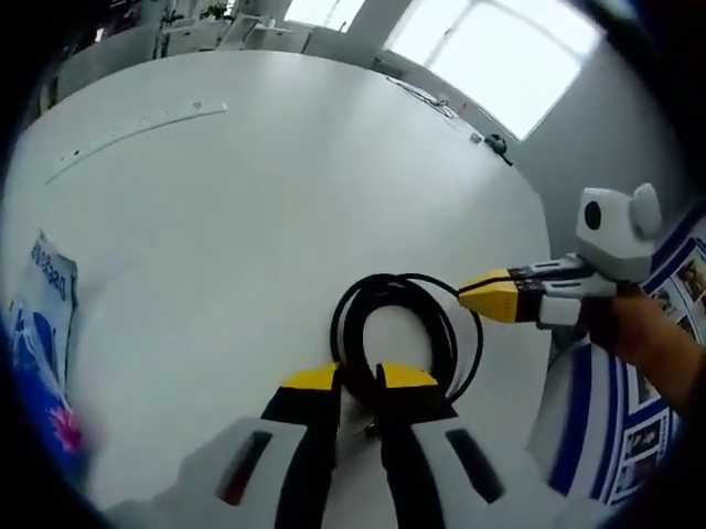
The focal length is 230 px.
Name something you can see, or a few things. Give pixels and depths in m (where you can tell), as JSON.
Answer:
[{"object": "white desk", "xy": [276, 198], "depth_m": 0.185}, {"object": "black coiled cable", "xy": [392, 331]}, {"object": "ruler", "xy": [132, 127]}]

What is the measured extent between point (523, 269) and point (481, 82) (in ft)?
7.384

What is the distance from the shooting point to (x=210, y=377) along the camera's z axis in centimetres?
9.7

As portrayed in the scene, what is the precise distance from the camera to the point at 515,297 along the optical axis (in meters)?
0.137

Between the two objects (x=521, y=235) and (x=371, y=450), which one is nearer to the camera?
(x=371, y=450)

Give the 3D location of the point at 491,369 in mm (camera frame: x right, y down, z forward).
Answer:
(131, 107, 186)

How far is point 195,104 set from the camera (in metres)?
0.215

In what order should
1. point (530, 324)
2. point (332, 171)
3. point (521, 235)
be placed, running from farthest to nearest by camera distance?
1. point (521, 235)
2. point (530, 324)
3. point (332, 171)

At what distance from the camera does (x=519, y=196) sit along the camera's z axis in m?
0.677

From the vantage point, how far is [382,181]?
10.73 inches

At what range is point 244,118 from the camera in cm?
23.5

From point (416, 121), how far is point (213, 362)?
0.673 metres

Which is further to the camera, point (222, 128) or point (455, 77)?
point (455, 77)

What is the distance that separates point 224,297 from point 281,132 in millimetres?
218

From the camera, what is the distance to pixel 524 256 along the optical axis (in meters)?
0.380

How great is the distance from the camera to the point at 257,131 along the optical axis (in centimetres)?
22.9

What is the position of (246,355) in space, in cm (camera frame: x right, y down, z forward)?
(-6.5, 5.4, 11.4)

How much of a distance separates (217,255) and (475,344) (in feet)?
0.764
